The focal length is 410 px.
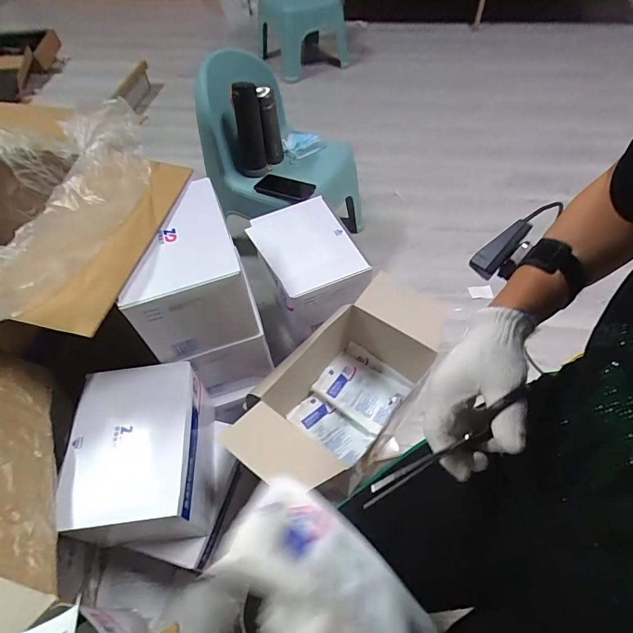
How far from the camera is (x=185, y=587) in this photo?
85.5 cm

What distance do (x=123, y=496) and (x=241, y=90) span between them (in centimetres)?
95.9

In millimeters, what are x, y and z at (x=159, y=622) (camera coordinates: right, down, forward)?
(-317, 616, 817)

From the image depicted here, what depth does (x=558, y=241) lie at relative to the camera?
41.2cm

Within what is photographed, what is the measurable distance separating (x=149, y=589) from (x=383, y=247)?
1.207m

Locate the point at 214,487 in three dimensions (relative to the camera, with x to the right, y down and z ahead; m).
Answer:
(-0.197, 0.333, 0.788)

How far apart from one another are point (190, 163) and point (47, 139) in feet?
4.283

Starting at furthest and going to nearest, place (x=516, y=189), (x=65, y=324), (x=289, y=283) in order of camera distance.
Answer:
(x=516, y=189), (x=289, y=283), (x=65, y=324)

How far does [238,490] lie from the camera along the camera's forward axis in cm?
82.4

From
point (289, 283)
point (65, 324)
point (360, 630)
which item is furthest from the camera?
point (289, 283)

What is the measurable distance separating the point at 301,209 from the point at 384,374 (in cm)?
45.6

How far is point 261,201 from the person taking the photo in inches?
46.13

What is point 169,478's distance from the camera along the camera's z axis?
25.07 inches

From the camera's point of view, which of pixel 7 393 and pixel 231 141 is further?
pixel 231 141

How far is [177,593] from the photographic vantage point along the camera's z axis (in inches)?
33.46

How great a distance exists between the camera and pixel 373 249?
1476 mm

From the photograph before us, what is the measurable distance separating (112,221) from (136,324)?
172mm

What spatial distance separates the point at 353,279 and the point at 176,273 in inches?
15.04

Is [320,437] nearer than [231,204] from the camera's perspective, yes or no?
Yes

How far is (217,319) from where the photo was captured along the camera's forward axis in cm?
72.5

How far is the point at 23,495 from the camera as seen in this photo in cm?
55.6

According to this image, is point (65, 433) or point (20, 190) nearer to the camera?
point (65, 433)

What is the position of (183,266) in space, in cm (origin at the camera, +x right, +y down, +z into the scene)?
(-22.1, -8.4, 67.6)
